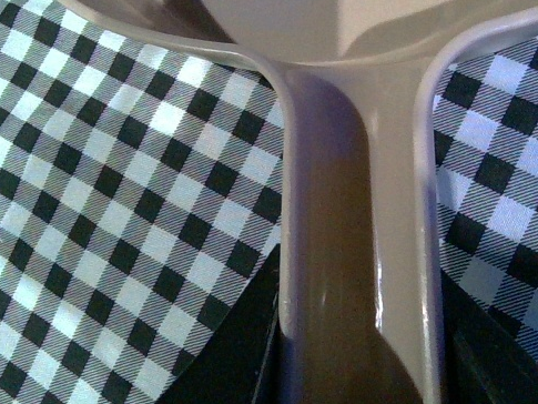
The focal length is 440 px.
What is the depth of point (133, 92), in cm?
16.7
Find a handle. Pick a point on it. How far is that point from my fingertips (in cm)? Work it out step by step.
Where the fingertips would meet: pixel (345, 258), depth ≈ 10.2 cm
Handle: pixel (359, 274), depth ≈ 8.7 cm
Ahead = object depth - fingertip depth = 8.7 - 10.2 = -1.5 cm
Right of the fingertips ≈ 0.2 cm
Down from the fingertips ≈ 0.0 cm
Straight-line distance = √(ahead² + right² + down²) = √((-1.5)² + 0.2² + 0.0²) = 1.5 cm
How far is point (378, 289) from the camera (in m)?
0.09
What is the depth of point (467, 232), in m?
0.13
